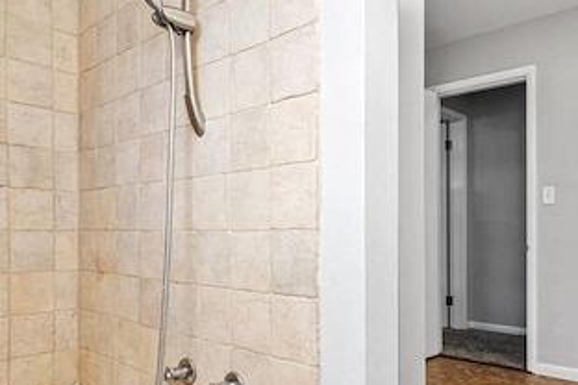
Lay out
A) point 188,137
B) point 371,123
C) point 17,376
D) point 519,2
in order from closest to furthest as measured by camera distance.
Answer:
point 371,123 → point 188,137 → point 17,376 → point 519,2

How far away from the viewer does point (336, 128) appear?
1033mm

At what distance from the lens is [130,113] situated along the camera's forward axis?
164 cm

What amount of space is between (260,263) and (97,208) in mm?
864

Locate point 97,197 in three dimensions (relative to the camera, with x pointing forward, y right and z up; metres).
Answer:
(1.79, -0.65, -0.02)

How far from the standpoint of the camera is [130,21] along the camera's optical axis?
65.8 inches

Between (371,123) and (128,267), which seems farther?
(128,267)

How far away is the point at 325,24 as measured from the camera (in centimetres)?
107

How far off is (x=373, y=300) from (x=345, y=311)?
6cm

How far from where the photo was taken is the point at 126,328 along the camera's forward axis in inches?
63.9

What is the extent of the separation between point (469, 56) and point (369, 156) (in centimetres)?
295

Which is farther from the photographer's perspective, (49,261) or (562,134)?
(562,134)

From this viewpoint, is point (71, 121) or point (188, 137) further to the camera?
point (71, 121)

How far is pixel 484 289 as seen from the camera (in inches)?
184

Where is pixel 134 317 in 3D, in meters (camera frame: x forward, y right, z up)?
(1.59, -0.47, -0.39)

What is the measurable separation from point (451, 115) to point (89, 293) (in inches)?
141

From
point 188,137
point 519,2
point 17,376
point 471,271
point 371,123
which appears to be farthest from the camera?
point 471,271

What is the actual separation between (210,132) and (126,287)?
63 cm

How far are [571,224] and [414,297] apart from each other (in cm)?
141

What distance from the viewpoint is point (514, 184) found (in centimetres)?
455

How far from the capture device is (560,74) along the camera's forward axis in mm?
3160

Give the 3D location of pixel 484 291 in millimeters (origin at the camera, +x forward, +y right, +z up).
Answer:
(4673, 1820, -922)

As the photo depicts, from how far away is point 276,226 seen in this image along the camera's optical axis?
114 cm
